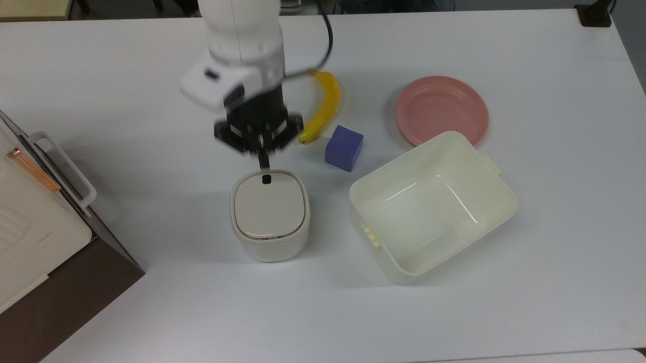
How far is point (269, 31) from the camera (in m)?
0.490
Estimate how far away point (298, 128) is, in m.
0.636
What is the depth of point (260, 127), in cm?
62.6
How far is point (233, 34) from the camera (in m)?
0.474
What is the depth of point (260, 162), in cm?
68.5
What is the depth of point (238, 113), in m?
0.574
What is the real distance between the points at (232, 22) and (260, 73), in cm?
7.1
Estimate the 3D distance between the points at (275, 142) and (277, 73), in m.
0.149
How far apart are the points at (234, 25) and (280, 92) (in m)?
0.129
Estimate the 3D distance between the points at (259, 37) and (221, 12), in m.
0.049
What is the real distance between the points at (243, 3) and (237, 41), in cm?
4.7
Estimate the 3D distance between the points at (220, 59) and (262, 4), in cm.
8.4
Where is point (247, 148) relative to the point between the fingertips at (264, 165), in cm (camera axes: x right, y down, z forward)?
-1.9, -2.4, -4.7
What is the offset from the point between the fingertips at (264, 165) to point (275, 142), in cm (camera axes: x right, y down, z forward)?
2.2, -3.2, -4.3
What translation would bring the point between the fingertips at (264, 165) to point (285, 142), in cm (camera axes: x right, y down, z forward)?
3.7, -3.1, -5.3
